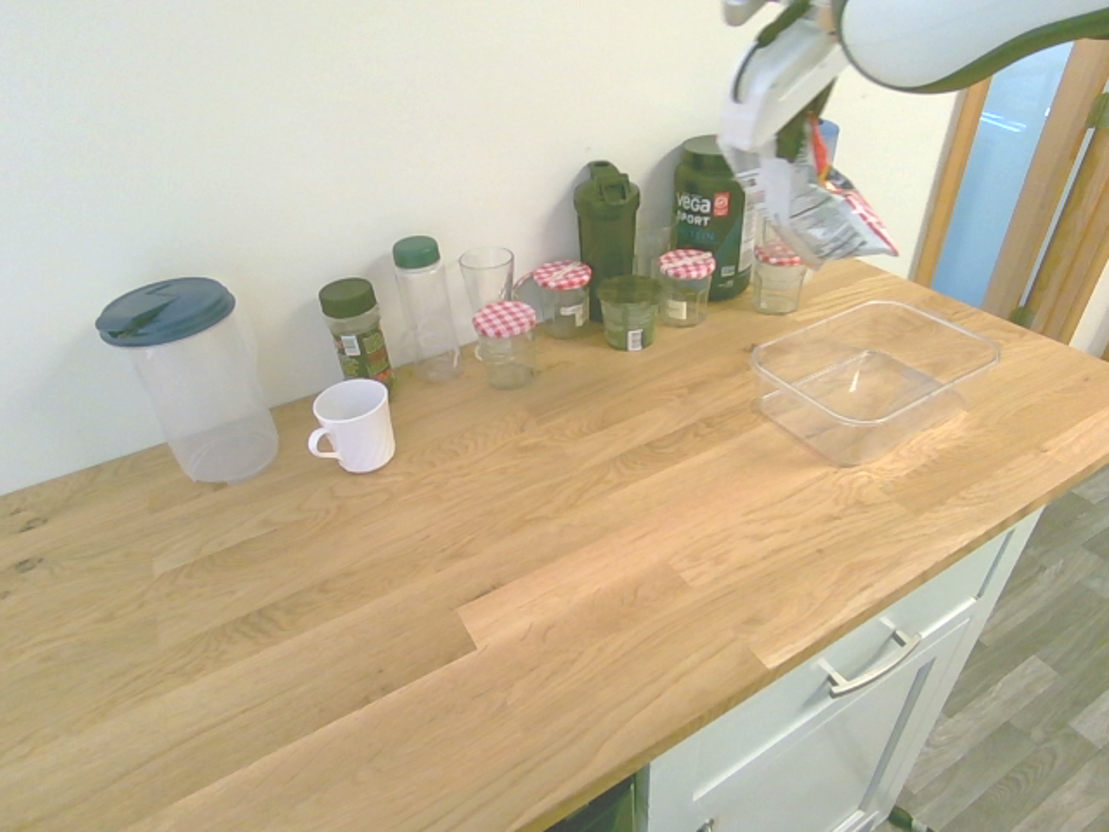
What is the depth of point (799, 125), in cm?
58.5
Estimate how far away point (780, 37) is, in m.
0.47
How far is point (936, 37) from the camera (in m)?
0.33
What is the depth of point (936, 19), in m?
0.32
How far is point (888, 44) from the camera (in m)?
0.34
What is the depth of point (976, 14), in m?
0.32
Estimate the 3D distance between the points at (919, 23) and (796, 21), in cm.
15.6
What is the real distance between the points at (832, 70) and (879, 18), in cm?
21.3
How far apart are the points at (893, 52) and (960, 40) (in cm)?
3.0
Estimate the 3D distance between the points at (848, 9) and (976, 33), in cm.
6.2
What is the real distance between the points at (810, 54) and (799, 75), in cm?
1.9
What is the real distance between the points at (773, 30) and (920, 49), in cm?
14.8
